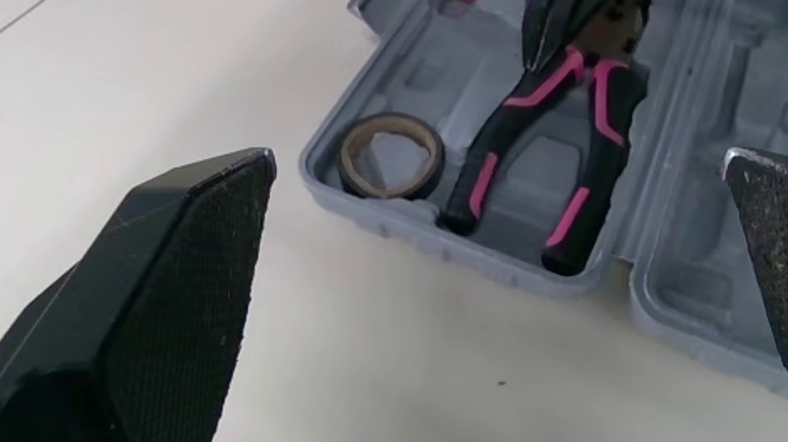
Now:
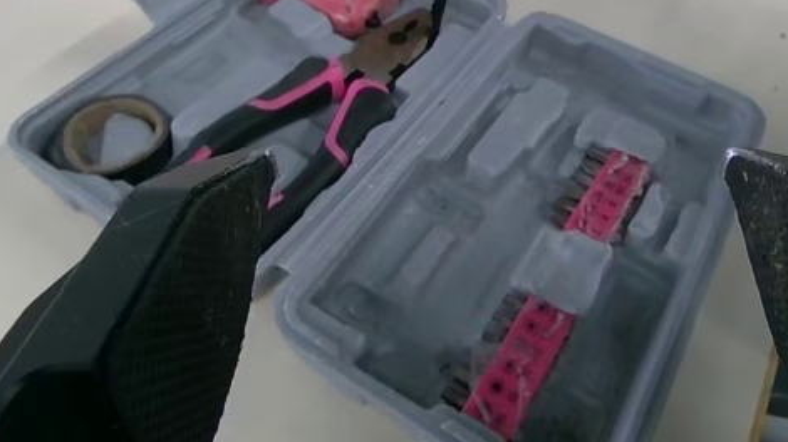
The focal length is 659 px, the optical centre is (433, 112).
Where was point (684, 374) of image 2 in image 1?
hidden
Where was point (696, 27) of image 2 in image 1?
out of view
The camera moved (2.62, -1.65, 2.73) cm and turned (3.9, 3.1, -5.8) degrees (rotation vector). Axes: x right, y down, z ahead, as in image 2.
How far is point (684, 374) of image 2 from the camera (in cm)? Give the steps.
Match in image 1: hidden, so can't triangulate
Estimated depth: about 21.4 cm
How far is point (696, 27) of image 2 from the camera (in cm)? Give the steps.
Match in image 1: out of view, so can't triangulate
Estimated depth: about 35.4 cm
